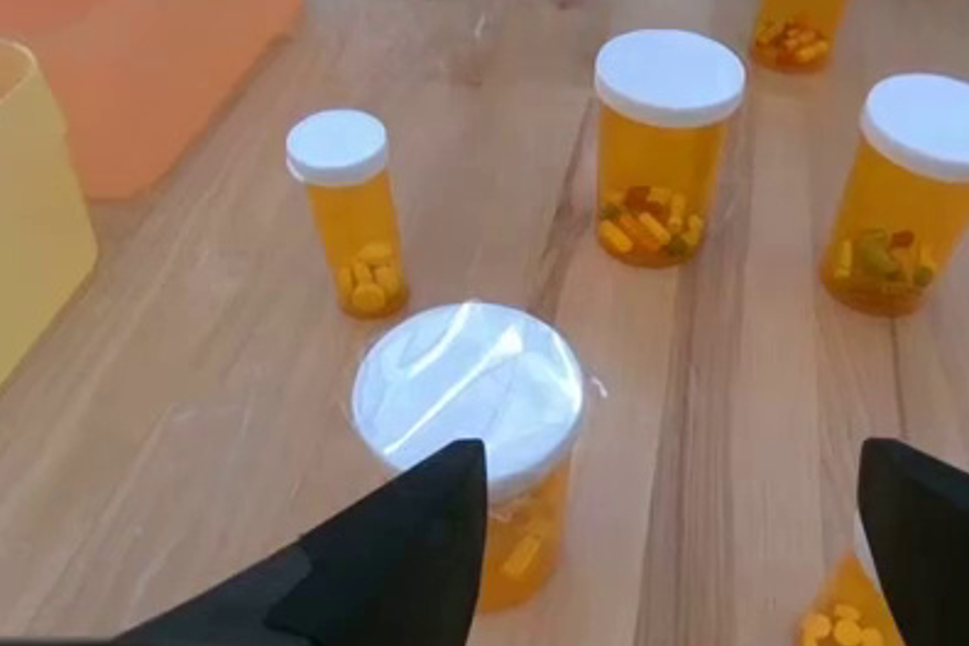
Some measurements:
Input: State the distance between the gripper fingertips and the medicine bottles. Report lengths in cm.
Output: 14.7 cm
